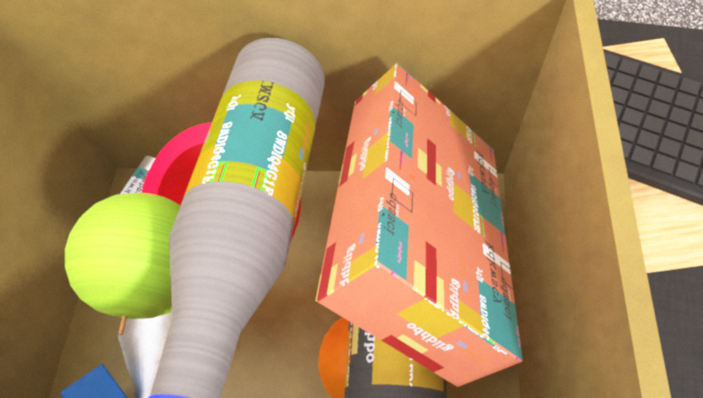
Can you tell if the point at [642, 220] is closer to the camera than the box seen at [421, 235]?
nope
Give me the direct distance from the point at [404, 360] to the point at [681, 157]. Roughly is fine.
34 centimeters
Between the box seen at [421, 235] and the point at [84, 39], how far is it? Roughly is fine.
28 centimeters
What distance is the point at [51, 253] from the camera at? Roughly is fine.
43 centimeters
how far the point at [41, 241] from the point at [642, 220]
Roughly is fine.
51 centimeters
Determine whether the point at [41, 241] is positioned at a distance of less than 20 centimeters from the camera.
nope
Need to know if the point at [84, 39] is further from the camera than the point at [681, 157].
nope
